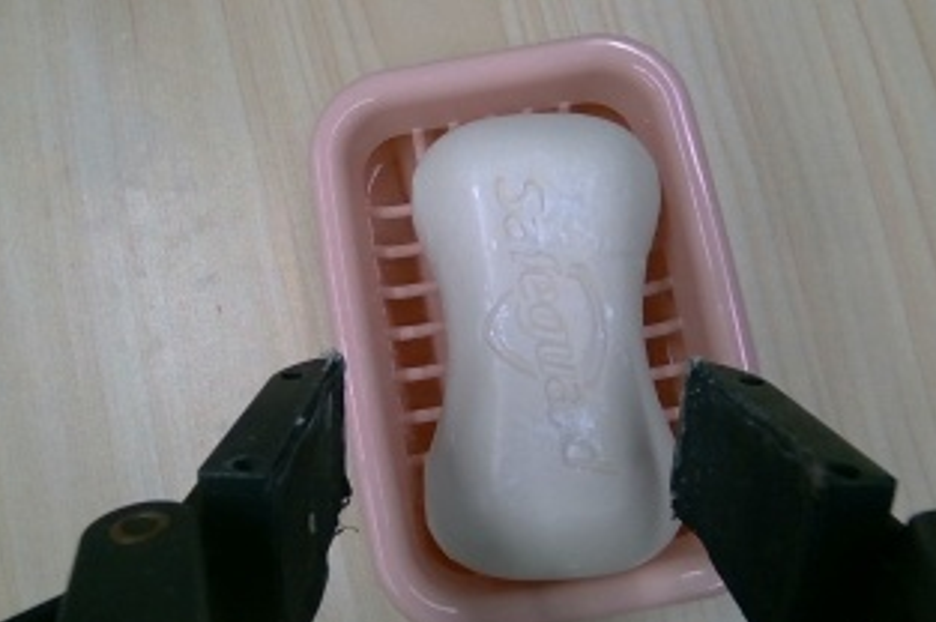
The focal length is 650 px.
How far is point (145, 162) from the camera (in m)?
0.176
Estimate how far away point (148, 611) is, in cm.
5.5
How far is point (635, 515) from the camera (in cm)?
11.9
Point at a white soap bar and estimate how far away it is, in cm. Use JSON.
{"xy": [548, 348], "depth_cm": 12.1}
